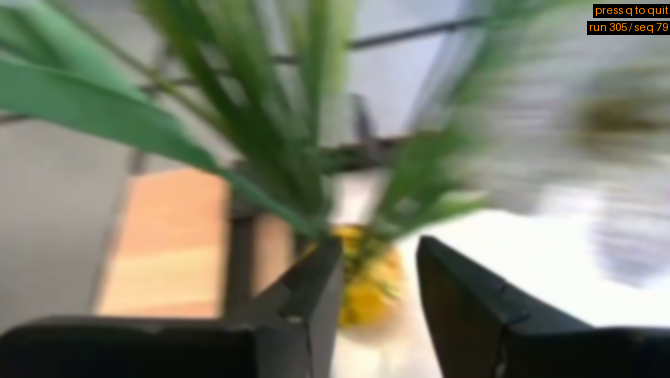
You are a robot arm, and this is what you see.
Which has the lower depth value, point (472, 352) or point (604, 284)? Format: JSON {"value": "point (472, 352)"}
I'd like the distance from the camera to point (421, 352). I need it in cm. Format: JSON {"value_cm": 24.1}
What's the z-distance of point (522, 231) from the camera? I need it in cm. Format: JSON {"value_cm": 27.2}
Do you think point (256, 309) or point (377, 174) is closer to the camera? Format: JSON {"value": "point (256, 309)"}
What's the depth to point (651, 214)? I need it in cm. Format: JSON {"value_cm": 26.2}
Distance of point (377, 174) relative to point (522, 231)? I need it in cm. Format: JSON {"value_cm": 12.8}
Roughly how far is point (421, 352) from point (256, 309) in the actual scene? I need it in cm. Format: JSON {"value_cm": 21.5}
